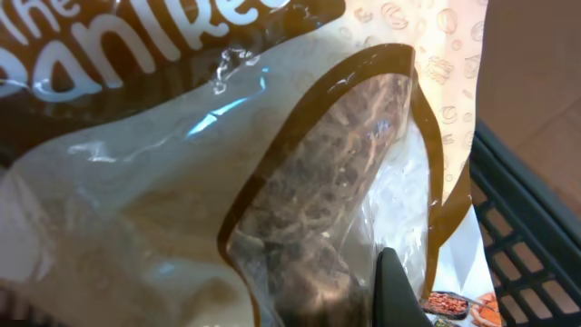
**Question:** Quick one: depth of the surface at (534, 123)?
**Answer:** 64.3 centimeters

**Question:** how much further back is the surface at (507, 101) compared to the surface at (560, 217)
**Answer:** 40.6 centimeters

**Question:** How far does the surface at (535, 26) lie from the point of view of this shot?
**Answer:** 58.4 centimeters

**Question:** Let me know the depth of the surface at (535, 183).
**Answer:** 25.8 centimeters

**Question:** If I'm looking through this camera, how far away is the surface at (531, 84)?
**Answer:** 63.7 centimeters

**Question:** The surface at (563, 21) — depth?
**Answer:** 56.9 centimeters

**Question:** Kindly provide the distance between the surface at (535, 26) and the surface at (507, 101).
**Answer:** 15.0 centimeters

